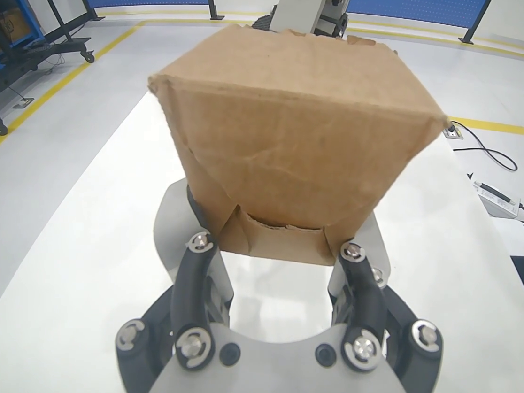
**Question:** check: width of the cardboard located at <292, 133> < 5.2 centimeters? Return a boolean.
**Answer:** False

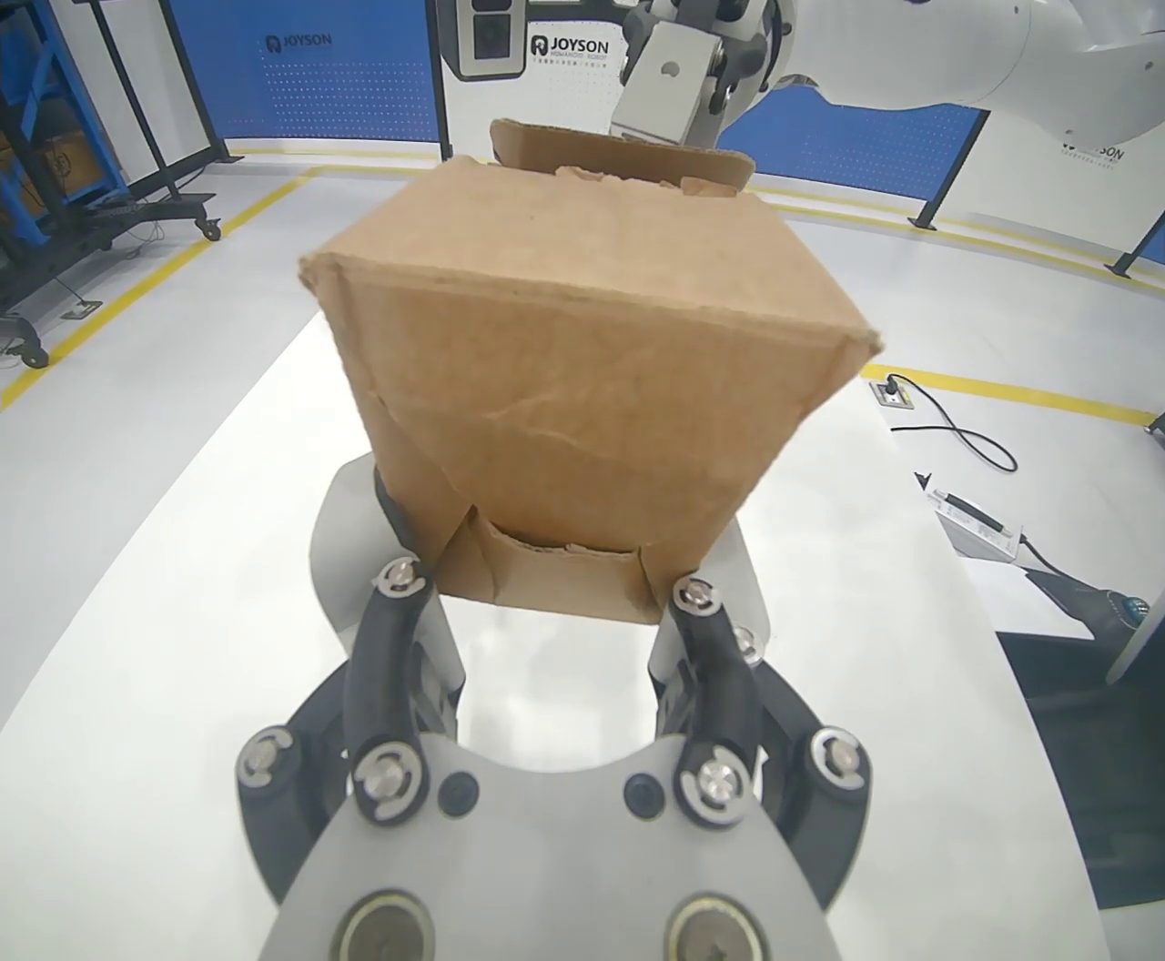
**Question:** check: width of the brown cardboard carton located at <580, 361> < 4.7 centimeters? Return a boolean.
**Answer:** False

